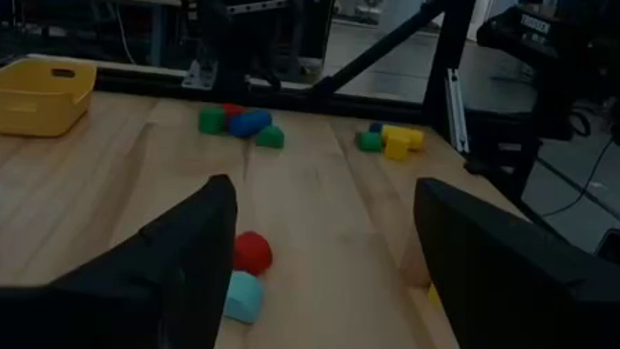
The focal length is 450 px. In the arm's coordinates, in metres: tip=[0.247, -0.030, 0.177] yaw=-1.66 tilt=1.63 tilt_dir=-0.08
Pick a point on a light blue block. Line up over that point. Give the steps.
Light blue block: at (241, 294)
Spot straight below the gripper: below the image
Error right in the image ≈ -0.023 m
Error up in the image ≈ 0.171 m
Image right, in the arm's axes = (cos(yaw), sin(yaw)) = (cos(-1.66), sin(-1.66)) = (-0.089, -0.996)
Image up, in the arm's axes = (-sin(yaw), cos(yaw)) = (0.996, -0.089)
Move = error right × image right + error up × image up = -0.023 × (-0.089, -0.996) + 0.171 × (0.996, -0.089) = (0.172, 0.008) m
Goal = tip + move = (0.247, -0.030) + (0.172, 0.008) = (0.419, -0.022) m
Distance to move = √(0.172² + 0.008²) = 0.172 m
Already lined up (within 0.02 m)? 0.172 ≥ 0.02, so no
